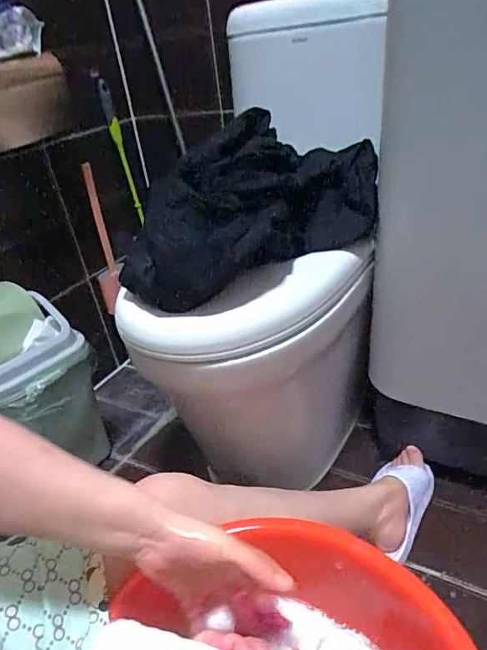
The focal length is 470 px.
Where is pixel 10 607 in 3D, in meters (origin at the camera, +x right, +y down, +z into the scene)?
(-0.222, 0.268, 0.412)

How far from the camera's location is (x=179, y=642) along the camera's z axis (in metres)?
0.302

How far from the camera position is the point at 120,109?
1.331 metres

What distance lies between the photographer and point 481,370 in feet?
2.493

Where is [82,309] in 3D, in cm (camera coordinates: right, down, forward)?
(-43.7, -3.6, 130.0)

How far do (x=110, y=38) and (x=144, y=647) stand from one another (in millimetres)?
1457

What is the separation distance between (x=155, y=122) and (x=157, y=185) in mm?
176

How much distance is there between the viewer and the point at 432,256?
29.46 inches

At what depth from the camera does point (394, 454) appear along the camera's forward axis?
920mm

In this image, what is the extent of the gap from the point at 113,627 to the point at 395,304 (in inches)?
25.58

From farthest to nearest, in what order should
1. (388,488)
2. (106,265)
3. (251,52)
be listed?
(106,265)
(251,52)
(388,488)

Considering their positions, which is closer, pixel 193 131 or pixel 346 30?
pixel 346 30

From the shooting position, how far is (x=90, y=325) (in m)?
1.319

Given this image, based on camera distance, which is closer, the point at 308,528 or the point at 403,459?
the point at 308,528

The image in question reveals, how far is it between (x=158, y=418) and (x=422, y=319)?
2.206ft

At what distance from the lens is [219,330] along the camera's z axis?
0.601m

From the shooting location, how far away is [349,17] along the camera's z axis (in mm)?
843

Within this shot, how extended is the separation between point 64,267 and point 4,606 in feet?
3.203

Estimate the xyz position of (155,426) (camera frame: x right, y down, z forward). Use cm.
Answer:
(-22.0, 25.7, 115.6)

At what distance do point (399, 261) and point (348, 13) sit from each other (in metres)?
0.404

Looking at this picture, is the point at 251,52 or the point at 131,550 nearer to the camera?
the point at 131,550

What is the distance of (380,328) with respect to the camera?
83.0cm

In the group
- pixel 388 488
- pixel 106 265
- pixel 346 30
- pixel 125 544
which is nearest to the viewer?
pixel 125 544
